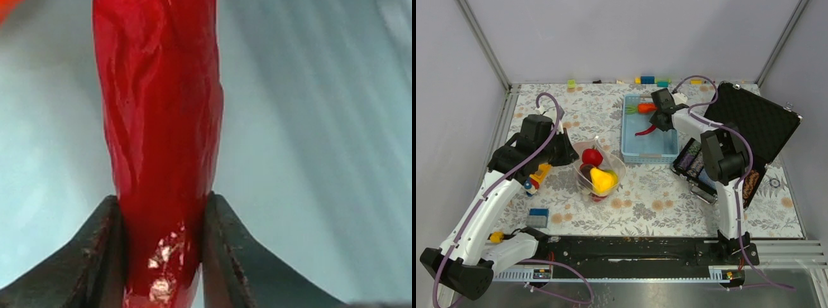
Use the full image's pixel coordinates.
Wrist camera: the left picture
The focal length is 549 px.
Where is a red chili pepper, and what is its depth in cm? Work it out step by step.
Location: (156, 110)
Endpoints: (104, 126), (221, 118)
Apparent span = sqrt((221 - 104)^2 + (126 - 118)^2) = 117 px
Real span ≈ 2.6 cm
Depth = focal length * real span / apparent span = 549 * 2.6 / 117 = 12.2 cm
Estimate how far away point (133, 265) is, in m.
0.129
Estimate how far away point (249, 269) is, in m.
0.092
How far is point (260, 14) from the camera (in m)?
0.153
